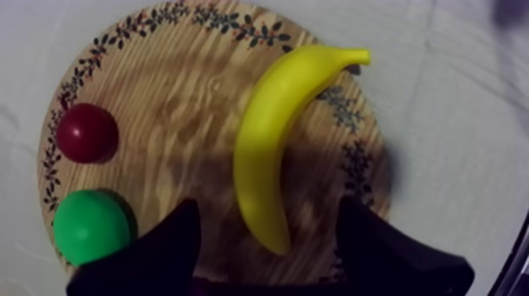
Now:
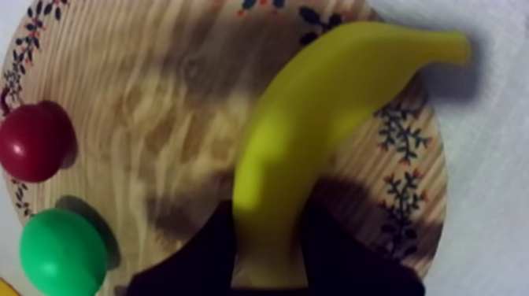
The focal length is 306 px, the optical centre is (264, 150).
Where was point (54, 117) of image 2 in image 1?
[108, 114]
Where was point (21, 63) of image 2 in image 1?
[81, 77]
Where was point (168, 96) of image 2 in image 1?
[198, 103]
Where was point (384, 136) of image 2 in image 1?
[337, 117]
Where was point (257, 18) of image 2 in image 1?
[257, 52]
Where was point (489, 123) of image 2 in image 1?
[411, 109]
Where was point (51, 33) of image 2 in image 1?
[113, 57]
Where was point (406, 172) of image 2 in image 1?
[355, 140]
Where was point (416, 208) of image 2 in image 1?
[367, 166]
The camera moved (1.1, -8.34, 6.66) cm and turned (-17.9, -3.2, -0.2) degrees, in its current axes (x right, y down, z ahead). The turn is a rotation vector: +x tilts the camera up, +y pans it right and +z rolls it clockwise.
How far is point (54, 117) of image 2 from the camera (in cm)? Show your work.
Match in image 1: (108, 114)
Lens distortion: too large to triangulate
Estimated depth ≈ 15.8 cm
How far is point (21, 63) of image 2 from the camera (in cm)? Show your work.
Match in image 1: (81, 77)
Lens distortion: too large to triangulate
Estimated depth ≈ 16.1 cm
